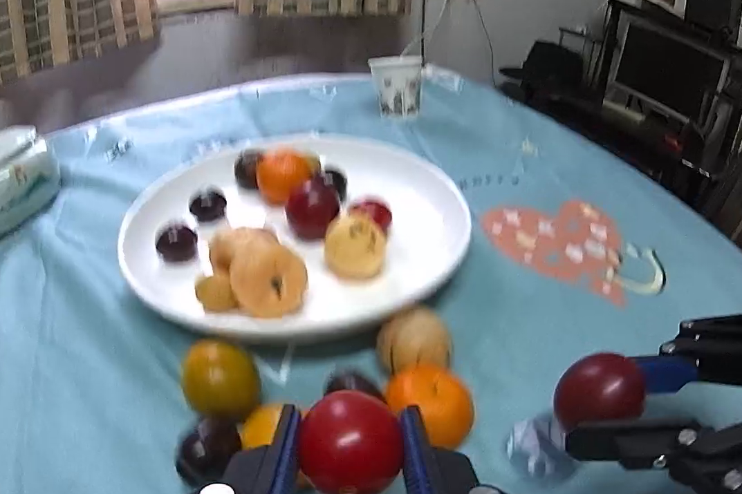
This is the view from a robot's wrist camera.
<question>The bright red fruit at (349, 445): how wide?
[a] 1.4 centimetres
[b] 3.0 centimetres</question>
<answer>[b]</answer>
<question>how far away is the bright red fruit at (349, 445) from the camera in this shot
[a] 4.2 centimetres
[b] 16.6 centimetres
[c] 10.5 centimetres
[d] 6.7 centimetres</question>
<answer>[c]</answer>
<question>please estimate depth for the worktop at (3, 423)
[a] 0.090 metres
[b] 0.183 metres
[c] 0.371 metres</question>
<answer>[b]</answer>
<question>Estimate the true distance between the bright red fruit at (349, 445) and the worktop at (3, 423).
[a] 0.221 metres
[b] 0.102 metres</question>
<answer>[a]</answer>
